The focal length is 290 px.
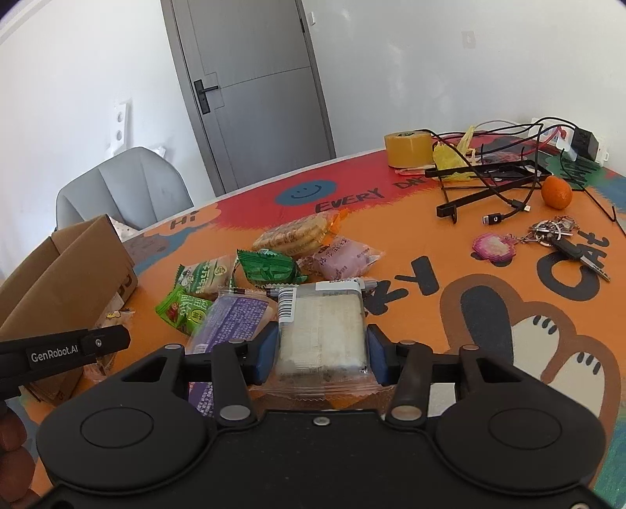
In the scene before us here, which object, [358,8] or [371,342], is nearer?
[371,342]

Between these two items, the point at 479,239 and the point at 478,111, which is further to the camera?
the point at 478,111

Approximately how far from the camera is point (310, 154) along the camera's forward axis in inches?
76.51

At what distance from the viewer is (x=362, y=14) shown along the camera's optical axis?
35.99 inches

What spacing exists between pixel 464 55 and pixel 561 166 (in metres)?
0.473

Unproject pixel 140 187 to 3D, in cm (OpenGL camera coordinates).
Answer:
(-60.8, 23.7, -82.8)

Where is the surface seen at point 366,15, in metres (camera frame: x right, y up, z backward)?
(0.187, 1.018, -0.901)

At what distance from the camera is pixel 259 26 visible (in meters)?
1.390

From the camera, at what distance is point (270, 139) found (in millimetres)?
1802

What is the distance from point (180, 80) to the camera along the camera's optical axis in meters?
1.406

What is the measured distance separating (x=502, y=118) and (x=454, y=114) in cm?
20.4

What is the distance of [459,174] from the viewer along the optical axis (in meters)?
0.369

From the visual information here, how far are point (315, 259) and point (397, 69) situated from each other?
1033mm

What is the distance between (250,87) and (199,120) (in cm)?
38.4

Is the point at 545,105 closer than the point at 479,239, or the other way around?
the point at 479,239

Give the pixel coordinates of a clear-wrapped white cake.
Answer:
[319,327]

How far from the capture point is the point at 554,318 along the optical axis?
0.159m

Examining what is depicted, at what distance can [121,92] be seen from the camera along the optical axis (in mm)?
1294
